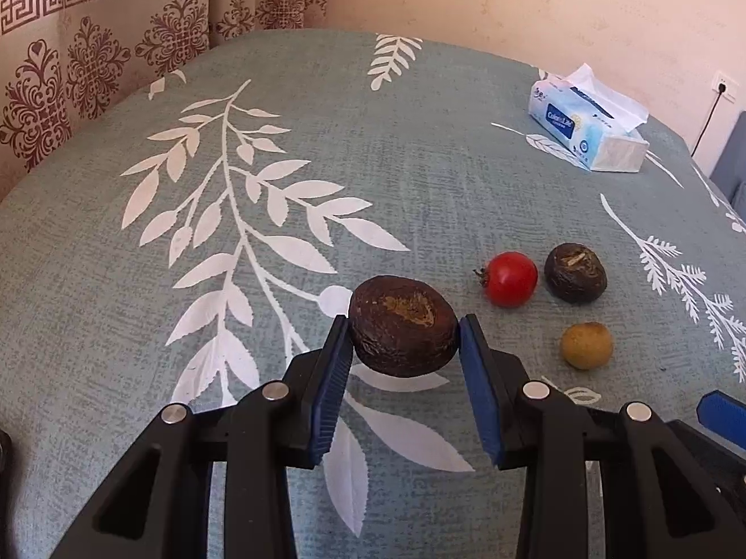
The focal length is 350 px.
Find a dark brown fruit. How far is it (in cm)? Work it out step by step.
Pixel: (403, 325)
Opposite edges: (351, 326), (458, 326)
Size in the image = 458 - 351 = 107 px
True size ~ 3.6 cm
Distance = focal length * true size / size in the image = 350 * 3.6 / 107 = 11.8 cm
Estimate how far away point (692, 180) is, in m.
0.365
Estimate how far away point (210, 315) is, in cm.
14.4
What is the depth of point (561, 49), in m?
0.932
